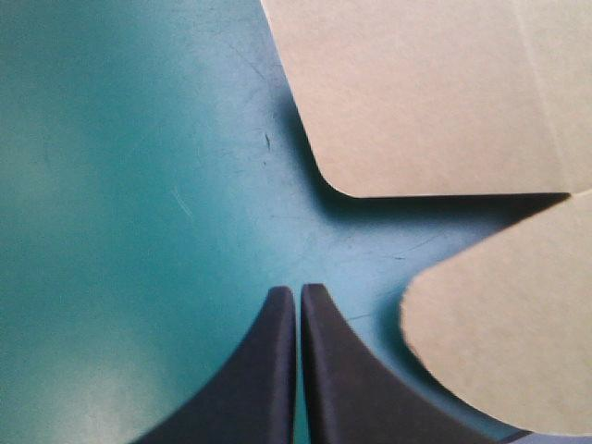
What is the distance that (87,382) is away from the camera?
0.203 meters

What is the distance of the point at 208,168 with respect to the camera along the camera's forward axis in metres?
0.226

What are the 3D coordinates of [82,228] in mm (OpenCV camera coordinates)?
(-100, 14, 220)

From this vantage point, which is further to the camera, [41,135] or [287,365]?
[41,135]

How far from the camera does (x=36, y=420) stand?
20.0 cm

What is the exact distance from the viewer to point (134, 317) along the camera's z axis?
210 millimetres

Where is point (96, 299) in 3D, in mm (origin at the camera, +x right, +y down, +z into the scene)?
(-90, 46, 212)

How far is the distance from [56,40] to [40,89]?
0.096 ft

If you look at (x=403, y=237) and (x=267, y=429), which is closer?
(x=267, y=429)

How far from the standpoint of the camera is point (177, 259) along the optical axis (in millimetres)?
216

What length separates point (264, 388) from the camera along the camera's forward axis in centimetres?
7.3

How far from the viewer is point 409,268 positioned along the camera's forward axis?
21.2 cm

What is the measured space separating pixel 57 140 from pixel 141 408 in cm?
13.5

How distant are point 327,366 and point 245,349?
1.7cm

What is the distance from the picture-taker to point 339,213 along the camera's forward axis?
0.219m

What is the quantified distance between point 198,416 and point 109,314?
0.534 ft

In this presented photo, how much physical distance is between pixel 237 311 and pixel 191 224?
4.7cm

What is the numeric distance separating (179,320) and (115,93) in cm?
12.0

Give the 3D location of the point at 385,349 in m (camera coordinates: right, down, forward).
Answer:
(0.041, 0.067, 0.204)

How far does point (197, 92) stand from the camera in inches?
9.40
